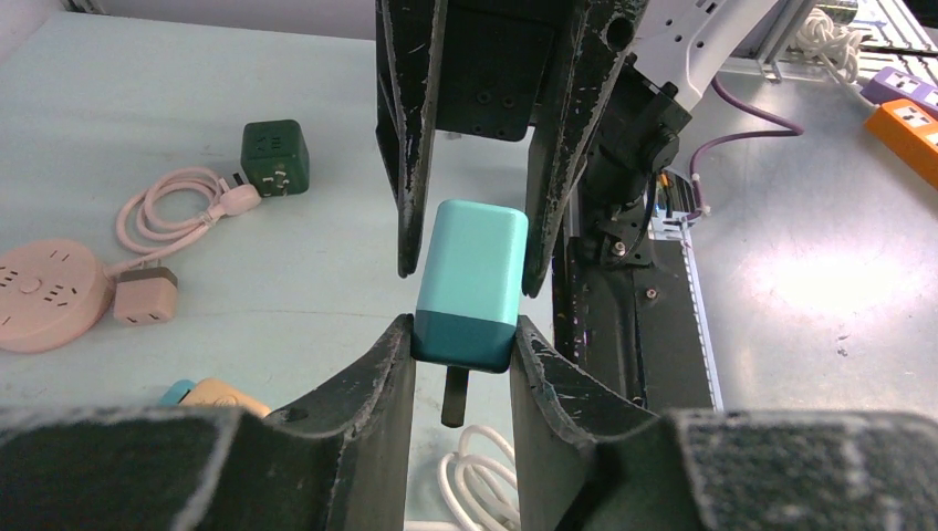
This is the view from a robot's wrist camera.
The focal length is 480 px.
What is the 3D position of the dark green cube socket relative to the camera, given as x, y, z in cm with axes x right, y down, z forward? -> (-19.5, -11.1, 46.7)
camera frame is x right, y down, z forward. where is the power strip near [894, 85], in cm? -> (55.7, -23.9, 62.2)
